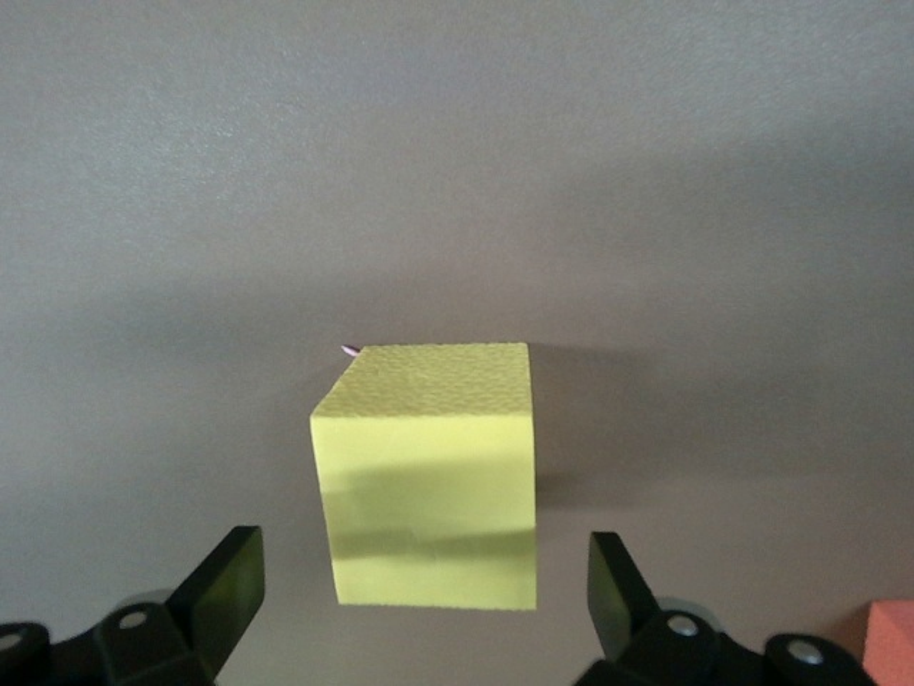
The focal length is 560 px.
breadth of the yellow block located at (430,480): 5.8 centimeters
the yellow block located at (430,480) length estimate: 8.3 centimeters
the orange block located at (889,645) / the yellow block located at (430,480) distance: 19.6 centimeters
